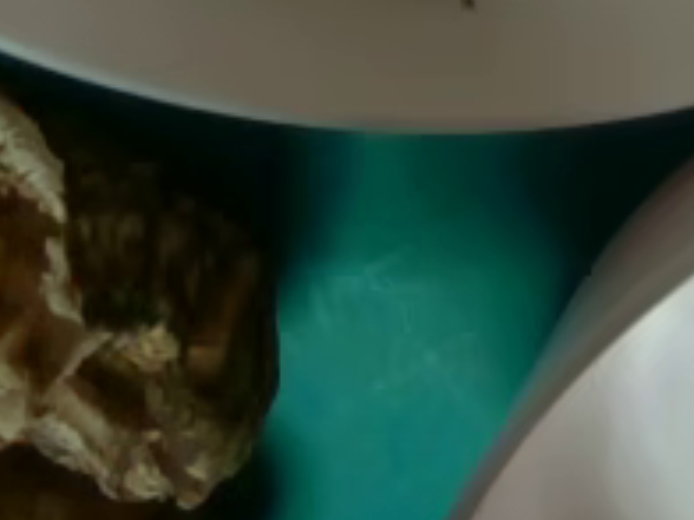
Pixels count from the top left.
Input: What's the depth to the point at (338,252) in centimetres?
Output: Close to 12.8 cm.
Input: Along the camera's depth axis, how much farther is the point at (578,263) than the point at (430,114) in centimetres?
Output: Something like 2.4 cm.
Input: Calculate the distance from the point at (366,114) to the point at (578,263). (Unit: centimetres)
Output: Just about 3.6 cm.
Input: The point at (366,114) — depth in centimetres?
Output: The depth is 10.0 cm.
